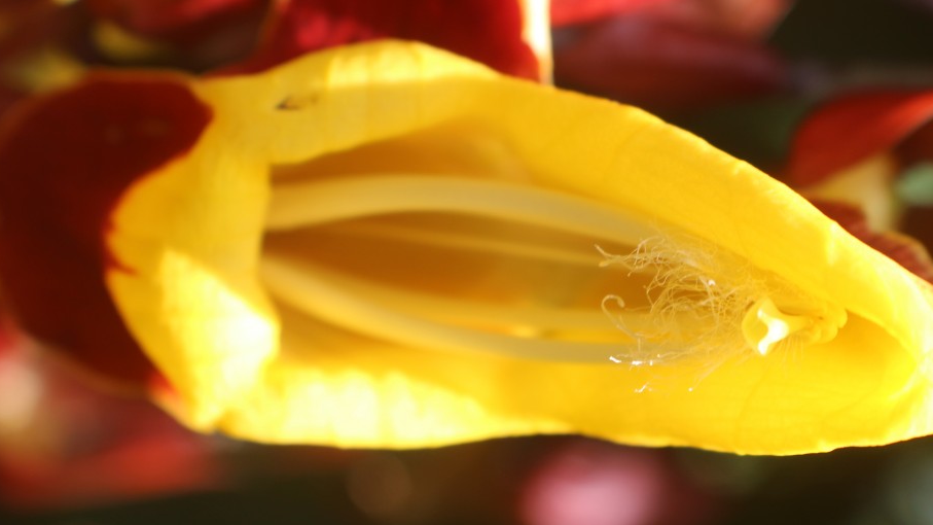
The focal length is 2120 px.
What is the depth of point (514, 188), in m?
0.096
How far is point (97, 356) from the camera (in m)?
0.107
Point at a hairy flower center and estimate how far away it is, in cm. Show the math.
Pixel: (519, 274)
Edge pixels: (267, 234), (840, 322)
Size in pixels = sqrt((840 - 267)^2 + (322 - 234)^2) = 580 px
Physical size ≈ 2.7 cm
Depth = focal length * physical size / size in pixels = 2120 * 2.7 / 580 = 9.9 cm
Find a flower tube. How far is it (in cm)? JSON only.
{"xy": [447, 264], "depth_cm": 10.4}
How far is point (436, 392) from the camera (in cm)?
9.8
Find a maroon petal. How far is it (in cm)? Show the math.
Pixel: (77, 203)
Edge pixels: (48, 344), (105, 74)
Size in pixels = sqrt((105 - 48)^2 + (344 - 74)^2) = 276 px
Physical size ≈ 1.3 cm
Depth = focal length * physical size / size in pixels = 2120 * 1.3 / 276 = 10.0 cm
